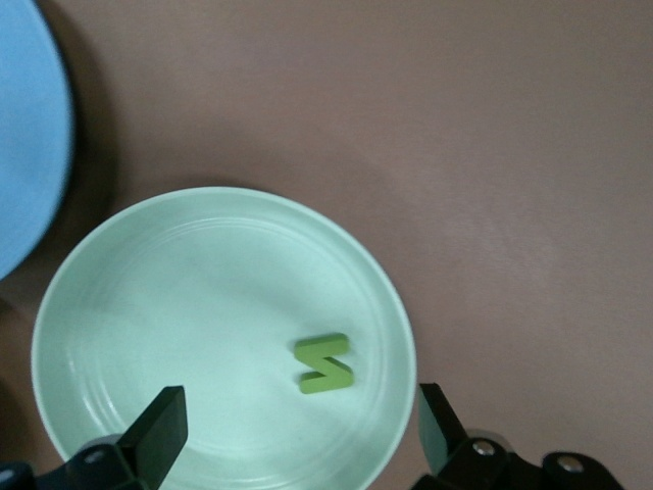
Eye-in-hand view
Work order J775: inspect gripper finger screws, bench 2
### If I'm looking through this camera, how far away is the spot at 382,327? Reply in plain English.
Approximately 8.6 in.

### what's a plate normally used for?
Holding or serving food

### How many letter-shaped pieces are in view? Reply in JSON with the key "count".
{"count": 1}

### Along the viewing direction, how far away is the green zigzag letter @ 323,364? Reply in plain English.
I'd estimate 8.6 in.

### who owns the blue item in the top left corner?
I can't tell who owns it from the photo.

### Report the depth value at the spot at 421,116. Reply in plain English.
I'd say 8.5 in.

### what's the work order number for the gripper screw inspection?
The work order number is J775.

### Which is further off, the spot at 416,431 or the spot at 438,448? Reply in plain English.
The spot at 416,431 is further.

